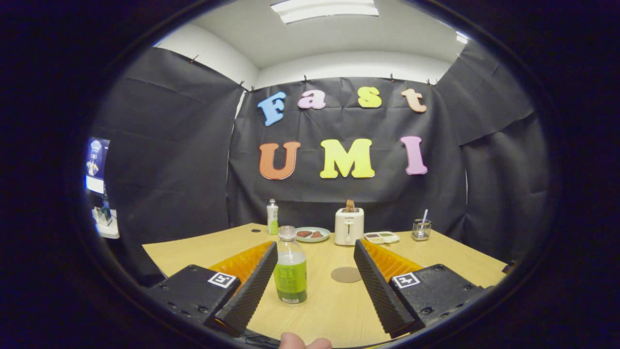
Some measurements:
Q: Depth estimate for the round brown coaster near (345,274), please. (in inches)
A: around 13.8 inches
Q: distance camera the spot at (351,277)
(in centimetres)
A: around 32.9 centimetres
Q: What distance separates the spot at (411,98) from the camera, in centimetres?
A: around 93.4 centimetres
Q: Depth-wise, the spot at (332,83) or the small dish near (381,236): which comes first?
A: the small dish near (381,236)
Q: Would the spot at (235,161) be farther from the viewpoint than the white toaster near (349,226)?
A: yep
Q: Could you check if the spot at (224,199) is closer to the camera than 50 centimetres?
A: nope
